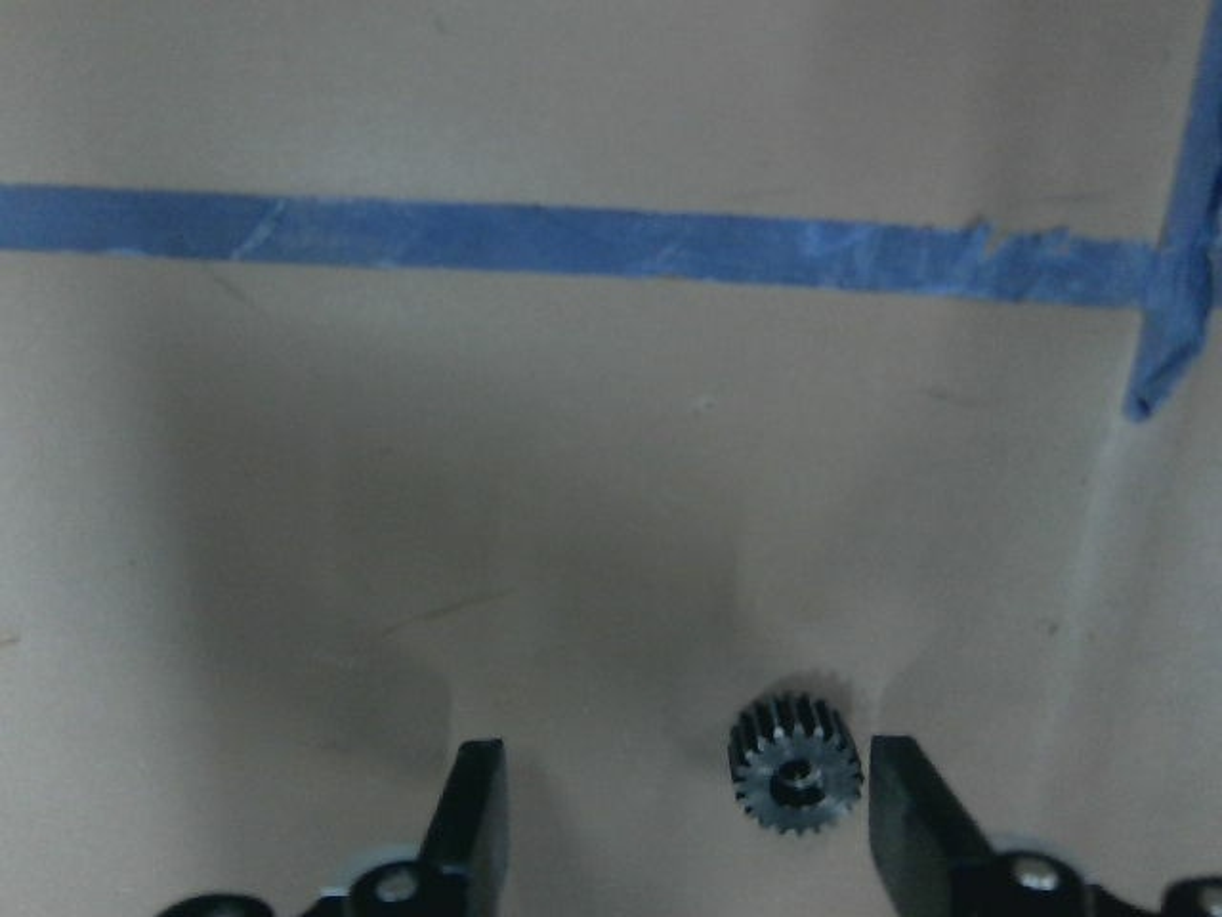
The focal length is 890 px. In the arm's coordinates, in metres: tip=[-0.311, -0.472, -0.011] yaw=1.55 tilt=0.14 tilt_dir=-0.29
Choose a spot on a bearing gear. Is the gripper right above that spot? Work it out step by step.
Bearing gear: at (795, 765)
Where the gripper would land: (684, 779)
Gap right in the picture ≈ 0.018 m
Gap up in the picture ≈ 0.008 m
Picture right, in the arm's axes = (cos(yaw), sin(yaw)) = (cos(1.55), sin(1.55)) = (0.021, 1.000)
Picture up, in the arm's axes = (-sin(yaw), cos(yaw)) = (-1.000, 0.021)
Move = gap right · picture right + gap up · picture up = 0.018 · (0.021, 1.000) + 0.008 · (-1.000, 0.021) = (-0.008, 0.018) m
Target = tip + move = (-0.311, -0.472) + (-0.008, 0.018) = (-0.319, -0.454) m
Distance to move = √((-0.008)² + 0.018²) = 0.01970 m
Lined up (within 0.02 m)? 0.01970 < 0.02, so yes
